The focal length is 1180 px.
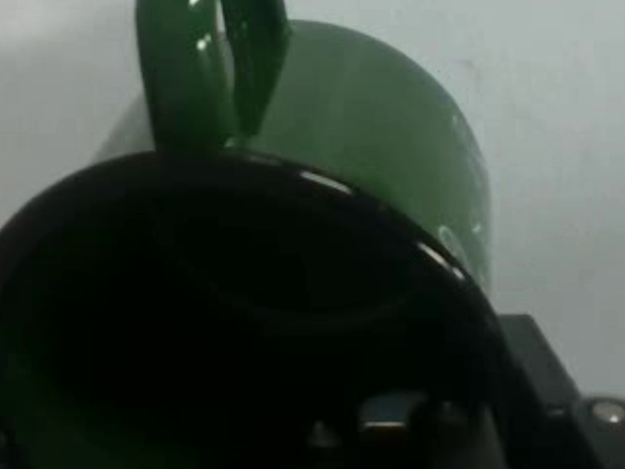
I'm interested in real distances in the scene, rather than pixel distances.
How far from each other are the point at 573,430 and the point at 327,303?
7.8 centimetres

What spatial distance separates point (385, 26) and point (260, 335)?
0.093 m

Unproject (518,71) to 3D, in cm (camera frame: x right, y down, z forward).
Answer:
(4.8, -3.8, 27.8)

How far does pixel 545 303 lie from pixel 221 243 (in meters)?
0.094

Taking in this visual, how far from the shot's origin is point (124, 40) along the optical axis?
0.265 m

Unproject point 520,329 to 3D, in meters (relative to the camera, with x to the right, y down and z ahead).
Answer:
(0.030, 0.013, 0.171)

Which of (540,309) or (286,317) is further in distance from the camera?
(540,309)

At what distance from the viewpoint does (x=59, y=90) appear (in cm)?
26.2

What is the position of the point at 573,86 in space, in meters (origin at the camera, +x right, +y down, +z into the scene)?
(0.061, -0.035, 0.279)

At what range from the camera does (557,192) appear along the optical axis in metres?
0.276

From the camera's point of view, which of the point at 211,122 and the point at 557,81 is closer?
the point at 211,122

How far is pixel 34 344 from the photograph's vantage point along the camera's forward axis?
0.180m

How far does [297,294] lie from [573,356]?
0.088 m

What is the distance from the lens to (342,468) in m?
0.137

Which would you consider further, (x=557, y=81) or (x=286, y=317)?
(x=557, y=81)

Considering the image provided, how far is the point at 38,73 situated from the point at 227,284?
80 millimetres

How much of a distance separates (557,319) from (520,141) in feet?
0.137

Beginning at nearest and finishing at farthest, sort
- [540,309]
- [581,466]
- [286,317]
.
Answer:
[581,466] → [286,317] → [540,309]

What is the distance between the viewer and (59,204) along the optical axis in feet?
0.495

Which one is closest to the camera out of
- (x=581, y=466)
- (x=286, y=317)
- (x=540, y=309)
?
(x=581, y=466)

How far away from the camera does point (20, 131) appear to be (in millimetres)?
260

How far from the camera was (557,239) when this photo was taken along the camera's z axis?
275 mm

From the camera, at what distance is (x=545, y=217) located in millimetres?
276
